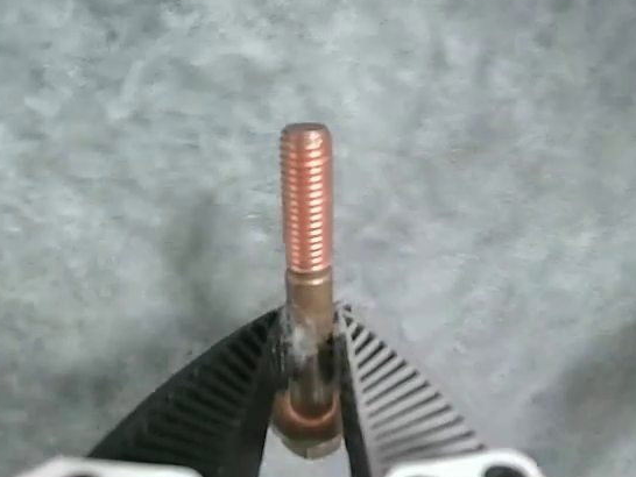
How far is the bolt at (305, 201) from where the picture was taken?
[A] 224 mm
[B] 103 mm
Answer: [B]
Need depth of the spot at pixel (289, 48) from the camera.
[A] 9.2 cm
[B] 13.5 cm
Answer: [B]
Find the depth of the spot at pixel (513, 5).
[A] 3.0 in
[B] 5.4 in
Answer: [B]
